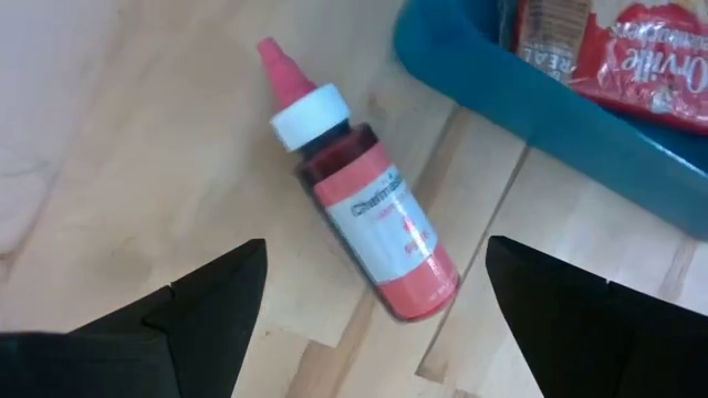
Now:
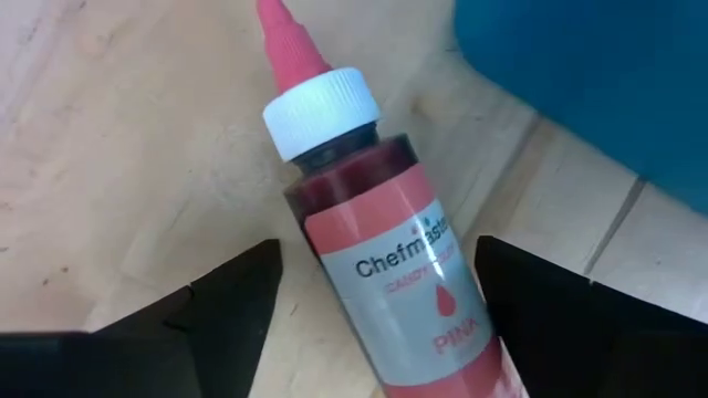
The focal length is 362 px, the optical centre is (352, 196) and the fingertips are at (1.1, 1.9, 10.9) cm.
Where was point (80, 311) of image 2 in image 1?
[140, 272]
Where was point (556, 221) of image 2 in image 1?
[474, 178]
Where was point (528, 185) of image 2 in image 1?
[453, 153]
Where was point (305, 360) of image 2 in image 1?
[314, 285]
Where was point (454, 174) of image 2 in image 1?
[403, 147]
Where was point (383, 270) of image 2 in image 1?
[367, 210]
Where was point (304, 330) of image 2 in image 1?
[311, 265]
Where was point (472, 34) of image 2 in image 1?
[408, 50]
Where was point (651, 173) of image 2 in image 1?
[532, 140]
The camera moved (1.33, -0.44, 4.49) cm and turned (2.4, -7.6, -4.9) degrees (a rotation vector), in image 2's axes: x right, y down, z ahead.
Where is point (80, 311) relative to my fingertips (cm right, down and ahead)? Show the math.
Match in image 1: (140, 272)
Lens distortion: small
Without the rotation = (140, 272) rotated by (-2.4, 7.6, 4.9) degrees = (193, 267)
Disparity in x = 193 - 80 = 113 px
Pixels from centre = 193 - 352 = -159 px
Depth = (focal length * move right - pixels from centre * move ahead) / disparity = (362 * 1.33 - (-159) * 4.49) / 113 = (481.46 - (-713.91)) / 113 = 1195.37 / 113 = 10.6 cm
Right of the camera = (x - centre x) * depth / focal length = (80 - 352) * 10.6 / 362 = -8.0 cm
Down from the camera = (y - centre y) * depth / focal length = (311 - 196) * 10.6 / 362 = 3.4 cm
From the fingertips = (right, down, depth) - fingertips = (-8.0, 3.4, 10.6) - (1.1, 1.9, 10.9) = (-9.1, 1.5, -0.3) cm
Would the fingertips close on that exact spot? no
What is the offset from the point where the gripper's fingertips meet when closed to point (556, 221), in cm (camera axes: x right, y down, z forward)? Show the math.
Match in image 1: (474, 178)
Lens distortion: small, but the point shifts too little to triangulate reliably
Depth by eye ~ 11.7 cm
Right of the camera = (x - centre x) * depth / focal length = (556 - 352) * 11.7 / 362 = 6.6 cm
Down from the camera = (y - centre y) * depth / focal length = (221 - 196) * 11.7 / 362 = 0.8 cm
From the fingertips = (right, down, depth) - fingertips = (6.6, 0.8, 11.7) - (1.1, 1.9, 10.9) = (5.5, -1.1, 0.8) cm
Would the fingertips close on that exact spot? no
